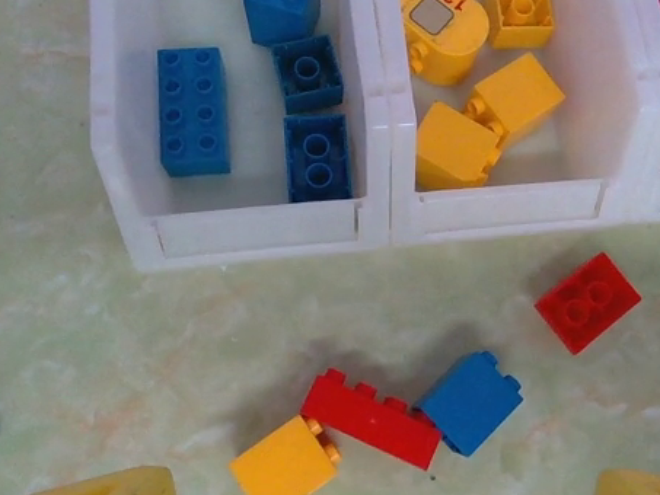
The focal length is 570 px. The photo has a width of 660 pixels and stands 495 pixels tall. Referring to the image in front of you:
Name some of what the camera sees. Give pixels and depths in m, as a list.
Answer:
- white tray [378, 219]: 0.268 m

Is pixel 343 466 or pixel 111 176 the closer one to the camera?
pixel 111 176

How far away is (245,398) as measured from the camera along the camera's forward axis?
288mm

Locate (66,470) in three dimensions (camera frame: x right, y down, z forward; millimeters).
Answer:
(-126, 108, 278)

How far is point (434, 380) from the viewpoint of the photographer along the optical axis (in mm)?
291

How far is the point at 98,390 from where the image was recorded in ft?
0.945

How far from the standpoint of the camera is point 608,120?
0.271 meters

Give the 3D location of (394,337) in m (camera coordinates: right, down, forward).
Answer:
(0.034, 0.047, 0.297)

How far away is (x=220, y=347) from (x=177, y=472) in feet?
0.209

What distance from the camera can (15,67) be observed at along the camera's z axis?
13.11 inches

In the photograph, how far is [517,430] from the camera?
28.4 centimetres

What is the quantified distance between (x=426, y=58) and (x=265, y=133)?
96 mm

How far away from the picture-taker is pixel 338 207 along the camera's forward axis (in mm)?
267

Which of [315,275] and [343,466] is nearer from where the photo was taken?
[343,466]

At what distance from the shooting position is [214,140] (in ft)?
0.968

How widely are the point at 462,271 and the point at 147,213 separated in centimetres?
16.1

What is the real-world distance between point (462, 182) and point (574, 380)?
0.121m
